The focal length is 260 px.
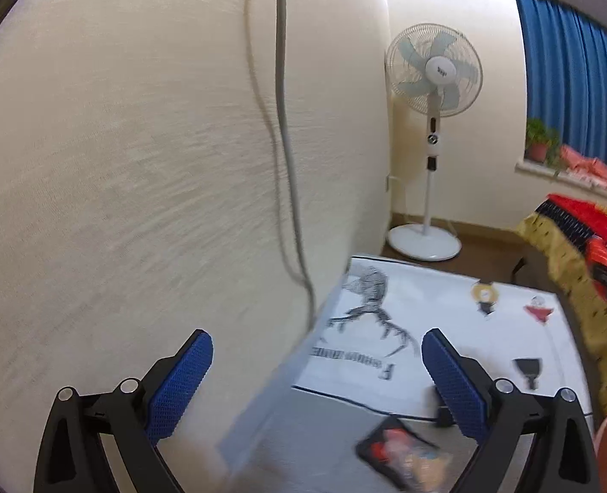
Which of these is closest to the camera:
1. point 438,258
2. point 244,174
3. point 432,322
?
point 244,174

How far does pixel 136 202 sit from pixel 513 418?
0.554 ft

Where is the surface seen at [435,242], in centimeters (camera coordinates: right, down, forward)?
(66.6, -2.5, 121.2)

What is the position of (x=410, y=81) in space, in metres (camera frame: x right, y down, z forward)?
(0.428, -0.693, 0.870)

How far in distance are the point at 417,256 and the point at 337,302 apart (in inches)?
31.99

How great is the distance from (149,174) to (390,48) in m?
1.123

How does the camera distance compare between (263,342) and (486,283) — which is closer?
(263,342)

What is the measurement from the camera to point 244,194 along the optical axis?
196mm

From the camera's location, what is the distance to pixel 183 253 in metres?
0.146

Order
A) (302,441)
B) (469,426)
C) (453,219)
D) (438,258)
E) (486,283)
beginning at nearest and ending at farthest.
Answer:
1. (469,426)
2. (302,441)
3. (486,283)
4. (438,258)
5. (453,219)

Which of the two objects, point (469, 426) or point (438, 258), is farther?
point (438, 258)

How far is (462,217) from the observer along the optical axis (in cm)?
133.3

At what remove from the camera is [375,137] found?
29.33 inches

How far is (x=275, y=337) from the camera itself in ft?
0.901

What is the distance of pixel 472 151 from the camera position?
114.2 cm

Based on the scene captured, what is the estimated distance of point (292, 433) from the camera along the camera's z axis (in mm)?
250

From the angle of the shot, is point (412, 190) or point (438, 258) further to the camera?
point (412, 190)

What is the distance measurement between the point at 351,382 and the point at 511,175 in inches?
58.24

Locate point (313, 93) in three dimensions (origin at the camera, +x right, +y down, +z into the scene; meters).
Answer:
(0.010, -0.186, 0.280)

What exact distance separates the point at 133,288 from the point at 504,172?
1.628 meters

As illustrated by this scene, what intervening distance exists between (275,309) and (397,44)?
1107 mm

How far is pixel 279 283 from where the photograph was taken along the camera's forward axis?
0.271 meters

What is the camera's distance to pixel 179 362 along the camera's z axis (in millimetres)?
82
